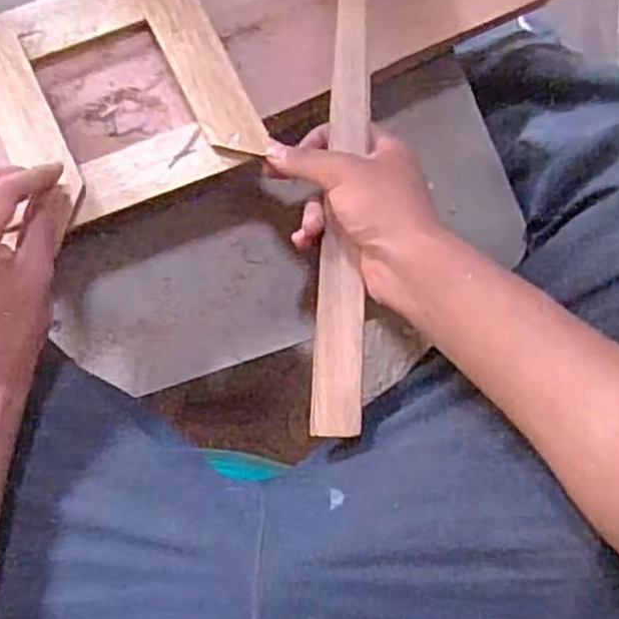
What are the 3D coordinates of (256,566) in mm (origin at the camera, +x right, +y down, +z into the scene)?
(-29, 140, 414)

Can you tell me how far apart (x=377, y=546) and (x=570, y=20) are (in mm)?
708

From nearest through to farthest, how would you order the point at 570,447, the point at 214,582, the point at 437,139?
1. the point at 570,447
2. the point at 214,582
3. the point at 437,139

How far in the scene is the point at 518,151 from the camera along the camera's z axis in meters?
0.566

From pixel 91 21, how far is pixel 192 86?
0.254ft

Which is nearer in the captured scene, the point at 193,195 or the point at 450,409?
the point at 450,409

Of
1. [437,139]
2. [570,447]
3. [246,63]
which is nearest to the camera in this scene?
[570,447]

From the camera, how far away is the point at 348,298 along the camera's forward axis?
46.6 cm

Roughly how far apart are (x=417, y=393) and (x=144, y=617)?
203 mm

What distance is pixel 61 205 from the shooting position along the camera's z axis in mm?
464

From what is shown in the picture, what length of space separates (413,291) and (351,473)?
11.2 centimetres

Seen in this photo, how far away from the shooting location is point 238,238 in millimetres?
543

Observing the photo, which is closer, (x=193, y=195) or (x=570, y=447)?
(x=570, y=447)

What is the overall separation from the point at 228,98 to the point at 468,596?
0.329 m

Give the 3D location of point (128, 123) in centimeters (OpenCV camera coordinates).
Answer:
(-11.8, -12.1, 50.1)

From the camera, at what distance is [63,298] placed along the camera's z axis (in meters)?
0.528

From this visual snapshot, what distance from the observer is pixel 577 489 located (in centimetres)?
37.7

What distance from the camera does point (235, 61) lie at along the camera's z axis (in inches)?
20.29

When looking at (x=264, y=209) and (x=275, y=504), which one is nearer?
(x=275, y=504)

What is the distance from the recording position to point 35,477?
427 mm

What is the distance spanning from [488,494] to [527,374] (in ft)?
0.232

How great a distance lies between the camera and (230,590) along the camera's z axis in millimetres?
411

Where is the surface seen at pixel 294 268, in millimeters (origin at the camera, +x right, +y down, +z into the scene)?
(-10, -28, 539)
